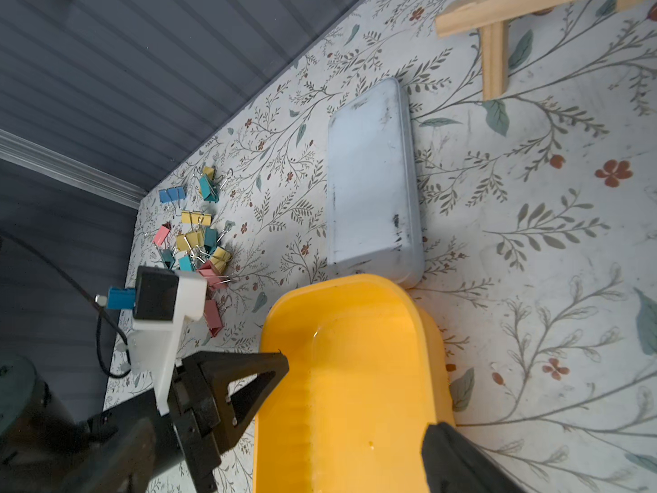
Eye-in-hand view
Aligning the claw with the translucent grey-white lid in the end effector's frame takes 2.9 in to the right and 0.8 in up.
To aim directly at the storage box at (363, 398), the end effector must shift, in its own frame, down.
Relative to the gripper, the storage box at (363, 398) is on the right.
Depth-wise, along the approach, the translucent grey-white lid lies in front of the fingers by 9.0 in.
